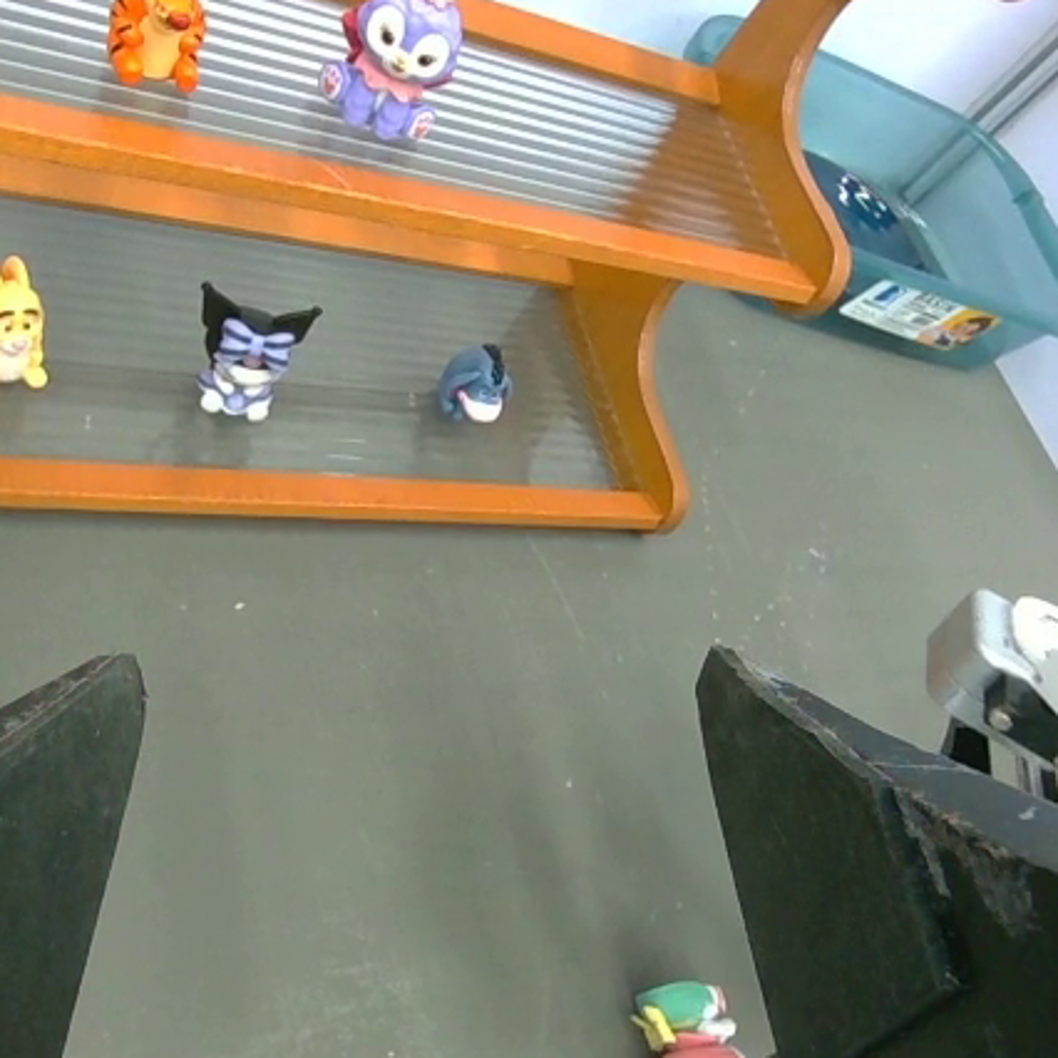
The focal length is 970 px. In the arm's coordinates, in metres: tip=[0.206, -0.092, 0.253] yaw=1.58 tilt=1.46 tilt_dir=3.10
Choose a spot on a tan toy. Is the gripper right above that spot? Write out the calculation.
Tan toy: at (8, 339)
Spot straight below the gripper: (134, 952)
Offset right in the picture: about -0.091 m
Offset up in the picture: about 0.208 m
Picture right, in the arm's axes = (cos(yaw), sin(yaw)) = (cos(1.58), sin(1.58)) = (-0.009, 1.000)
Picture up, in the arm's axes = (-sin(yaw), cos(yaw)) = (-1.000, -0.009)
Move = offset right * picture right + offset up * picture up = -0.091 * (-0.009, 1.000) + 0.208 * (-1.000, -0.009) = (-0.207, -0.093) m
Target = tip + move = (0.206, -0.092) + (-0.207, -0.093) = (-0.001, -0.185) m
Length of the move = sqrt((-0.207)^2 + (-0.093)^2) = 0.227 m
Lined up (within 0.02 m)? 0.227 >= 0.02, so no
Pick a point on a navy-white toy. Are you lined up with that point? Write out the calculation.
Navy-white toy: at (478, 386)
Spot straight below the gripper: (134, 952)
Offset right in the picture: about 0.114 m
Offset up in the picture: about 0.259 m
Picture right, in the arm's axes = (cos(yaw), sin(yaw)) = (cos(1.58), sin(1.58)) = (-0.009, 1.000)
Picture up, in the arm's axes = (-sin(yaw), cos(yaw)) = (-1.000, -0.009)
Move = offset right * picture right + offset up * picture up = 0.114 * (-0.009, 1.000) + 0.259 * (-1.000, -0.009) = (-0.260, 0.112) m
Target = tip + move = (0.206, -0.092) + (-0.260, 0.112) = (-0.054, 0.020) m
Length of the move = sqrt((-0.260)^2 + 0.112^2) = 0.283 m
Lined up (within 0.02 m)? 0.283 >= 0.02, so no
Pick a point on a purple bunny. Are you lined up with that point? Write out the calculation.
Purple bunny: at (406, 33)
Spot straight below the gripper: (134, 952)
Offset right in the picture: about 0.012 m
Offset up in the picture: about 0.255 m
Picture right, in the arm's axes = (cos(yaw), sin(yaw)) = (cos(1.58), sin(1.58)) = (-0.009, 1.000)
Picture up, in the arm's axes = (-sin(yaw), cos(yaw)) = (-1.000, -0.009)
Move = offset right * picture right + offset up * picture up = 0.012 * (-0.009, 1.000) + 0.255 * (-1.000, -0.009) = (-0.255, 0.010) m
Target = tip + move = (0.206, -0.092) + (-0.255, 0.010) = (-0.049, -0.082) m
Length of the move = sqrt((-0.255)^2 + 0.010^2) = 0.255 m
Lined up (within 0.02 m)? 0.255 >= 0.02, so no
